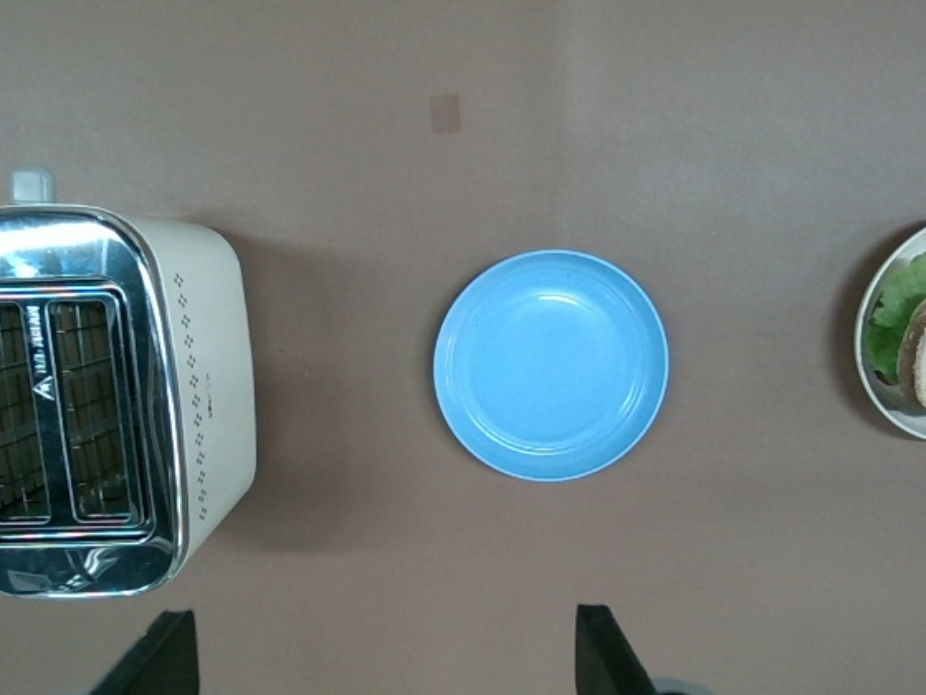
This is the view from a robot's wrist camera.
Which way is the toaster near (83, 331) from the fingertips, left or right, and how far?
Answer:
left: 20.7 centimetres
How much left-right adjustment before the fingers are lined up with the blue plate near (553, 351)?
Answer:
right: 11.4 centimetres
fingertips to the toaster, forward component along the gripper's axis only?
Answer:
23.9 centimetres
How far should the end effector advance along its axis to be level with the blue plate?
Answer:
39.7 centimetres
